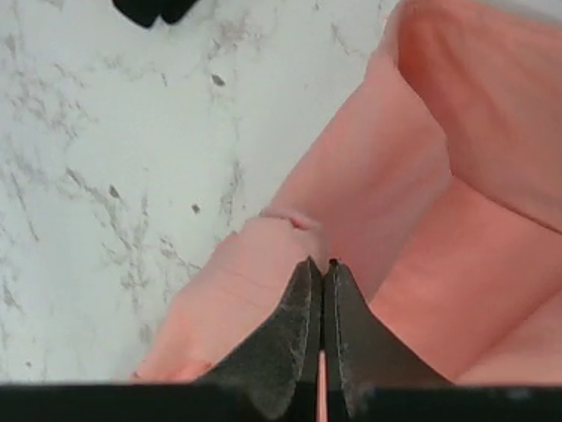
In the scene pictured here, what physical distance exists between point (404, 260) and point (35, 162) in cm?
38.3

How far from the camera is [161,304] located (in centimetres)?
39.2

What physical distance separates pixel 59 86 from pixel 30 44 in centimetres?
7.4

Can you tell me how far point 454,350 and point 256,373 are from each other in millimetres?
179

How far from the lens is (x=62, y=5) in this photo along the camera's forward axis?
50.6 centimetres

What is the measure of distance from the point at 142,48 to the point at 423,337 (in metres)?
0.288

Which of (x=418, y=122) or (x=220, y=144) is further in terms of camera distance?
(x=220, y=144)

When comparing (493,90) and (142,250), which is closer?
(493,90)

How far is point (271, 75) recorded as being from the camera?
0.332 metres

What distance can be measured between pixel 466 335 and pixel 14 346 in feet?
1.422

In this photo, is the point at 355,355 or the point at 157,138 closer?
the point at 355,355

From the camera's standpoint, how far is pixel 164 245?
39.2cm

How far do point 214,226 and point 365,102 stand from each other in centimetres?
16.7

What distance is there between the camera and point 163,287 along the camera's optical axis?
0.391 meters

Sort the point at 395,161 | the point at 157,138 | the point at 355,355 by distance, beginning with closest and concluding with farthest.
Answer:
the point at 355,355
the point at 395,161
the point at 157,138

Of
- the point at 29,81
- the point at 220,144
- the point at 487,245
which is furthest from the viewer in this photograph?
the point at 29,81

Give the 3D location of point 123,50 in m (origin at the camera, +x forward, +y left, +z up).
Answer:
(0.438, 0.114, 0.118)

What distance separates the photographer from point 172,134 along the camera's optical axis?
0.393 meters

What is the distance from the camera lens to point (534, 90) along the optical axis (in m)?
0.218

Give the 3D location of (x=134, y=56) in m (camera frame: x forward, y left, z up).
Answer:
(0.428, 0.104, 0.111)

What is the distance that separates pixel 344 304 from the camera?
0.112 m

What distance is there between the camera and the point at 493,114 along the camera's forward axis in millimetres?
229

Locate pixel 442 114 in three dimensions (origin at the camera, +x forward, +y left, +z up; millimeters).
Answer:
(242, -68, 41)
